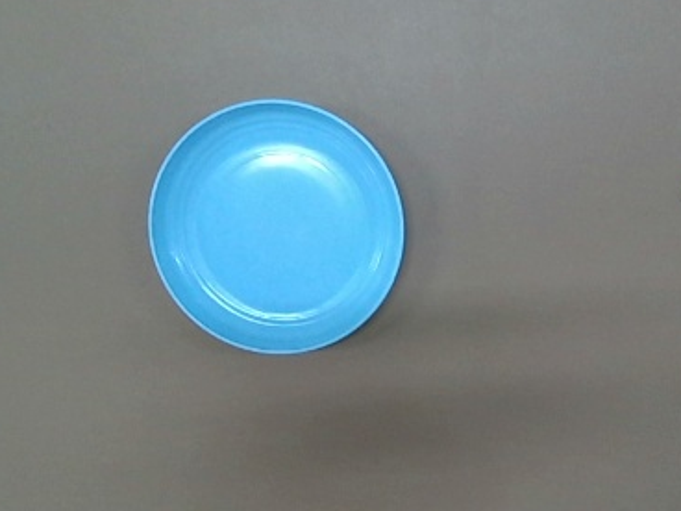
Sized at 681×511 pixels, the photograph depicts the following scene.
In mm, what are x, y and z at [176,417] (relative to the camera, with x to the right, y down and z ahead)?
(-138, 138, 620)

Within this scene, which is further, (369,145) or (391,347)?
(391,347)

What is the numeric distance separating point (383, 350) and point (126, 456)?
24.1 centimetres

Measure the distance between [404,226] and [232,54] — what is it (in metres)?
0.189

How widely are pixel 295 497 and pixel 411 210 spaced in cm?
26.7

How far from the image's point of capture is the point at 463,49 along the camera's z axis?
55.4 centimetres

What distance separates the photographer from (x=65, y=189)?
601 millimetres

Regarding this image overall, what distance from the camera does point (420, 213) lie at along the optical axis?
1.889 feet

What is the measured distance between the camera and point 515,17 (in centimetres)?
54.6

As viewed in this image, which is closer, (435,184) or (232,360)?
(435,184)

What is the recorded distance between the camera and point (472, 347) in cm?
58.6

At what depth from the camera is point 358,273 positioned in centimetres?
57.6

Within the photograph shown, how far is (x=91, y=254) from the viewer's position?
607mm

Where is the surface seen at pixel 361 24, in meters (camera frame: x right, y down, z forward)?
(0.017, -0.177, 0.560)

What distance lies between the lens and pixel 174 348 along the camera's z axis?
24.09 inches

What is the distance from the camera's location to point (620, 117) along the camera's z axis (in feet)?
1.798

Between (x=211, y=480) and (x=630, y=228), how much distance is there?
1.349 feet

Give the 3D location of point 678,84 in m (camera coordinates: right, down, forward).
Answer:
(0.264, -0.134, 0.540)

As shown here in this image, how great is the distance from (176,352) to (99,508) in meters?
0.160

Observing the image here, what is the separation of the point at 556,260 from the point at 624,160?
9.6 cm
